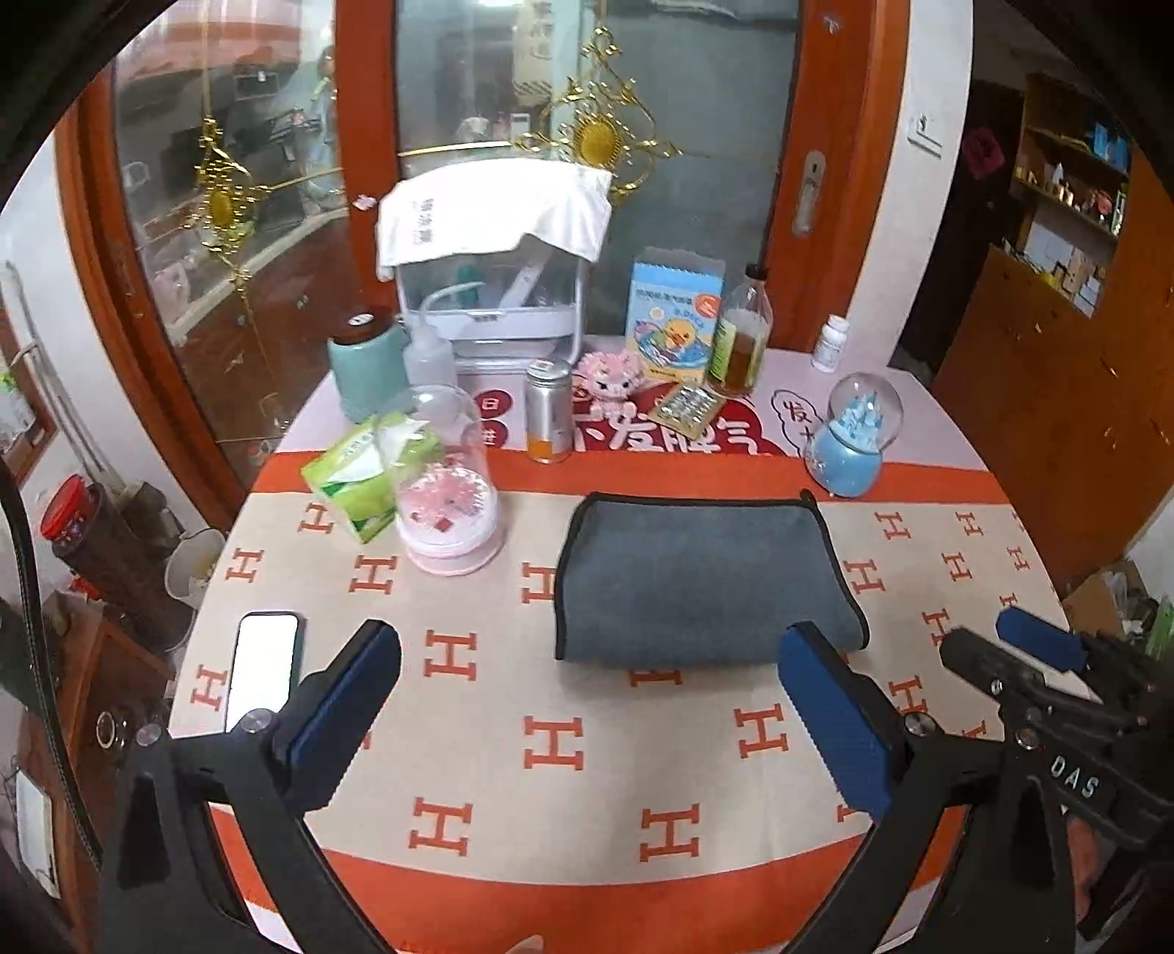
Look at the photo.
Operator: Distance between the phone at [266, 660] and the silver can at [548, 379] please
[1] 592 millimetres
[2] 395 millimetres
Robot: [2] 395 millimetres
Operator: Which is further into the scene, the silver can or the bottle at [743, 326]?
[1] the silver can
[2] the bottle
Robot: [2] the bottle
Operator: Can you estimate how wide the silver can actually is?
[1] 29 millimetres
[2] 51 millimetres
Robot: [2] 51 millimetres
